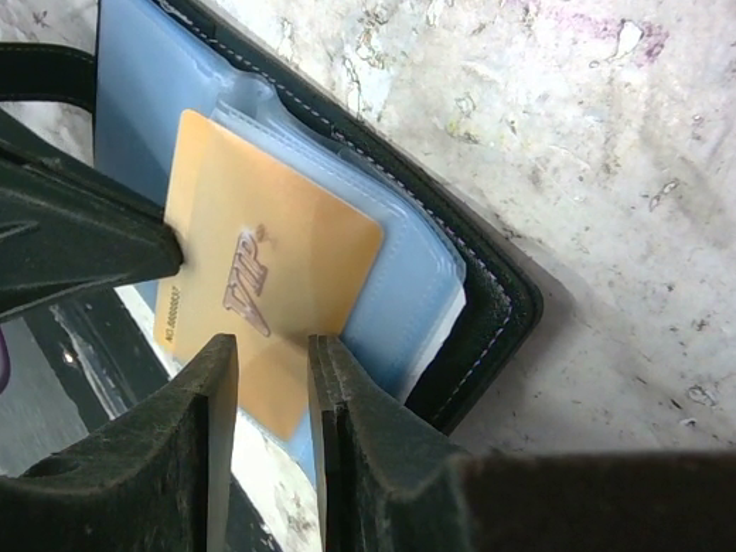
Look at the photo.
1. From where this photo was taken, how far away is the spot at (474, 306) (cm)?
Approximately 11.8 cm.
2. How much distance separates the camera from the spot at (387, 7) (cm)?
11.6 cm.
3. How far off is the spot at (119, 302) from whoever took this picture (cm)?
25.0 cm or so.
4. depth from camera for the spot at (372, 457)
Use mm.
Roughly 75 mm.
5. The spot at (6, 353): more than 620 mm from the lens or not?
nope
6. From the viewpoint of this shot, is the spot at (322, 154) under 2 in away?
nope
